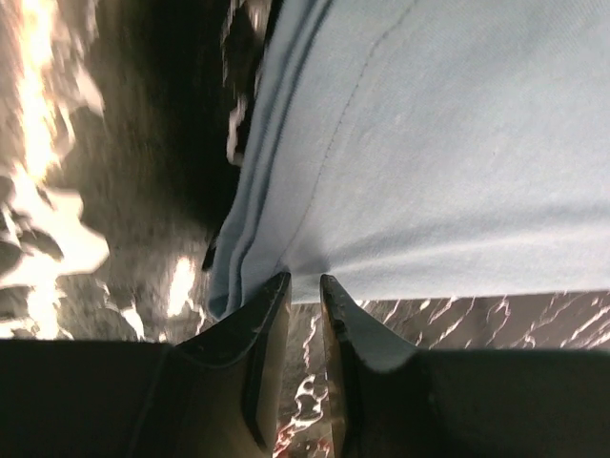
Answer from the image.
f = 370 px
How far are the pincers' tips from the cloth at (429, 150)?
Approximately 69 mm.

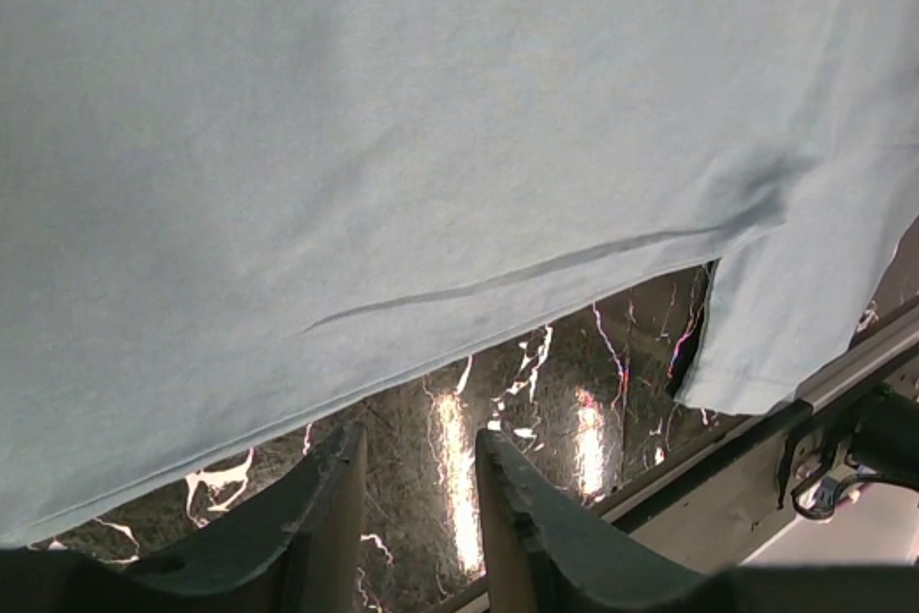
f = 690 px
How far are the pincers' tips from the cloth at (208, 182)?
Approximately 103 mm.

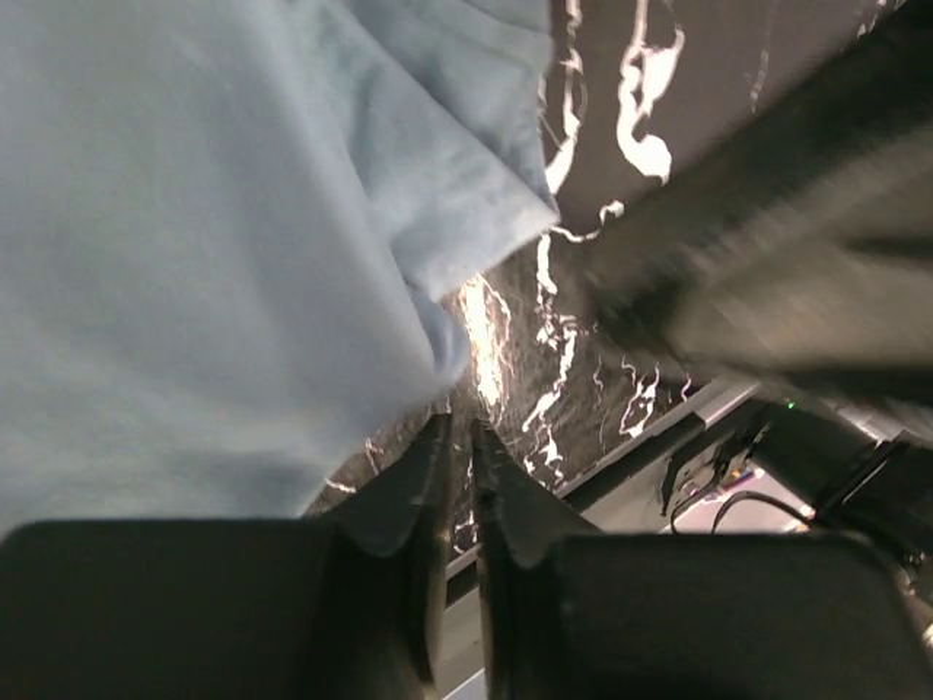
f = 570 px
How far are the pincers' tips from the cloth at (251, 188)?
Approximately 79 mm.

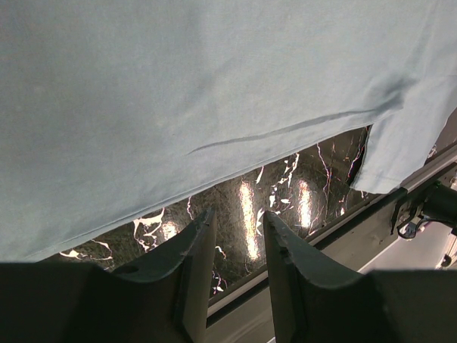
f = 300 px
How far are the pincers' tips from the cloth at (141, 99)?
Approximately 97 mm.

